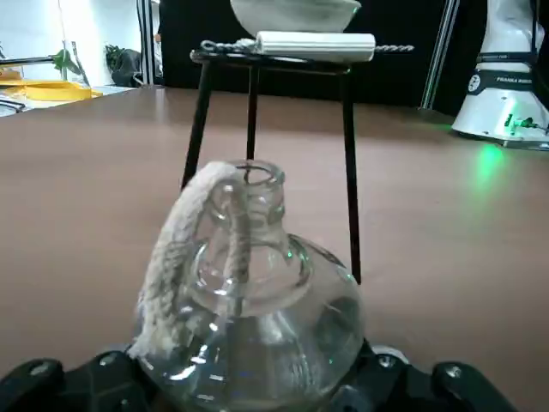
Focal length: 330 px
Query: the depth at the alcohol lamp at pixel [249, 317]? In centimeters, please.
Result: ~10.0 centimeters
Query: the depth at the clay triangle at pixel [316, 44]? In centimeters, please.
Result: ~14.5 centimeters
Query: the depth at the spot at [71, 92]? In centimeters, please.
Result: ~88.7 centimeters
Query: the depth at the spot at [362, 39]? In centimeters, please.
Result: ~15.2 centimeters
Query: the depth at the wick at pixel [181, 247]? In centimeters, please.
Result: ~9.6 centimeters
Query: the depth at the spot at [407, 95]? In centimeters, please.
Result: ~139.5 centimeters
